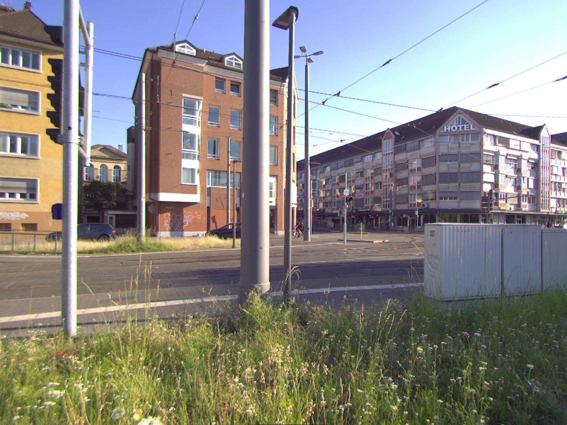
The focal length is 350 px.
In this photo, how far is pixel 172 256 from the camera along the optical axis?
12942mm

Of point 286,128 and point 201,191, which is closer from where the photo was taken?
point 286,128

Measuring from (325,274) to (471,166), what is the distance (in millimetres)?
56309

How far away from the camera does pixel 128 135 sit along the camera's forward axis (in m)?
73.7

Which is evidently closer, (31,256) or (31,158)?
(31,256)

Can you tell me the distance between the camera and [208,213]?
118 ft

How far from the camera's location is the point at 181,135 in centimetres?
3664

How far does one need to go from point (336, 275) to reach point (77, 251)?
12141 millimetres

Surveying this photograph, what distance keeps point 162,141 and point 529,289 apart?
32333 mm

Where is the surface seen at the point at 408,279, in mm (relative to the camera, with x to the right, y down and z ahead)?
(2931, 1515, 8105)

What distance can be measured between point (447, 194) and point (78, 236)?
2084 inches

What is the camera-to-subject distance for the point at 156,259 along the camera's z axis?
484 inches

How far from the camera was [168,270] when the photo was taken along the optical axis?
9676 mm

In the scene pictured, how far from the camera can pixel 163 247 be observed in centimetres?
1738

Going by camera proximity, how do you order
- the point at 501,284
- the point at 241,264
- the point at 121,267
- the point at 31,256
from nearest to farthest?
the point at 241,264, the point at 501,284, the point at 121,267, the point at 31,256

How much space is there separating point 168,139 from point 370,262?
27.0m

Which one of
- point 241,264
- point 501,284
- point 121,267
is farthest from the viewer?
point 121,267

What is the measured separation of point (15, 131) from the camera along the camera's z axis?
27548 mm

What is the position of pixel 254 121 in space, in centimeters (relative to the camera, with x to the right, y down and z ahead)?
(-37, -111, 444)

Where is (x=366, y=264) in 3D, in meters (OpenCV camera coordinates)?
(2.64, 1.61, 11.07)

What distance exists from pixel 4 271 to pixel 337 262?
9400 mm

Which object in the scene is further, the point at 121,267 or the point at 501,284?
the point at 121,267

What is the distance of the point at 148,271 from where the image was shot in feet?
30.7
